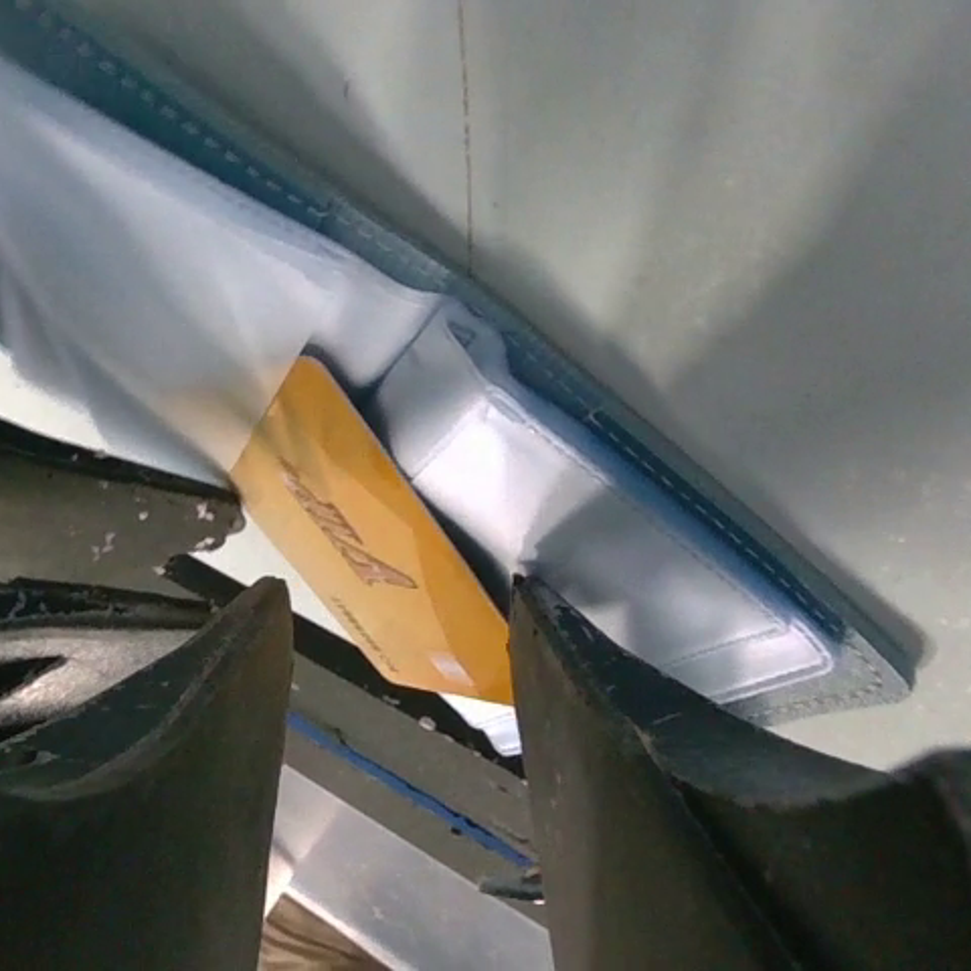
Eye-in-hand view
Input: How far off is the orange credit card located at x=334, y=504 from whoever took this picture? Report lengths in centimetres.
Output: 15.3 centimeters
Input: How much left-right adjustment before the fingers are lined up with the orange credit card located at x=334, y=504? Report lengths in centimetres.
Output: left: 1.2 centimeters
